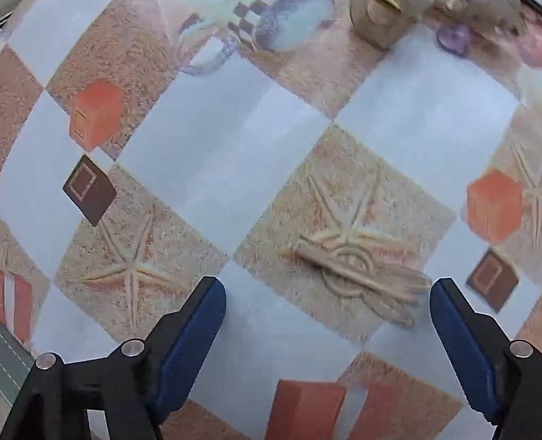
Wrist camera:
From the camera's point of view, is the patterned tablecloth at (238, 129) more than 0.3 m away? Return a boolean. -> False
Camera distance of point (392, 88) in m? Tell me briefly. -> Point (392, 88) sits 0.119 m from the camera.
What's the distance between the cream hair clip at (361, 273) and the patterned tablecloth at (238, 129) in m? Use a full sentence. -> From the cream hair clip at (361, 273) to the patterned tablecloth at (238, 129) it is 0.072 m.
depth of point (448, 438)
Report lengths in m. Tell me briefly. -> The distance from the camera to point (448, 438) is 0.118 m.
Estimate depth: the cream hair clip at (361, 273). Report lengths in m. Use a full sentence. -> The cream hair clip at (361, 273) is at a depth of 0.121 m.
From where this photo was taken, how far away is point (387, 135) in m? Use a full sentence. -> From where the picture was taken, point (387, 135) is about 0.119 m away.
Please estimate how far point (435, 213) lies from point (387, 135). Report lengths in m. Use a full sentence. -> The segment joining point (435, 213) and point (387, 135) has a length of 0.036 m.
What's the depth to point (435, 213) in m? Tell me briefly. -> Point (435, 213) lies at roughly 0.118 m from the camera.
